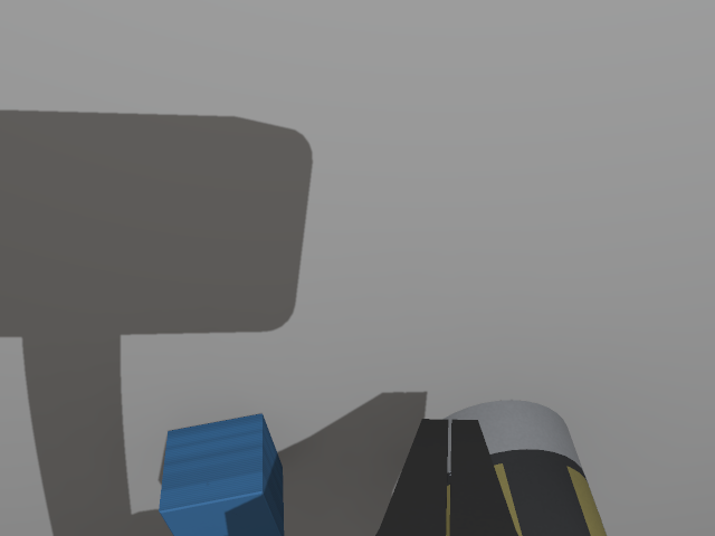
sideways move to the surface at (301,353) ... Left by 3cm
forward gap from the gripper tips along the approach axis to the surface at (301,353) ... 2cm
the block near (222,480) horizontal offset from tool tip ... Left by 5cm
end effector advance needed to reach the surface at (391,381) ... 3cm
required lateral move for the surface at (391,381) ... Left
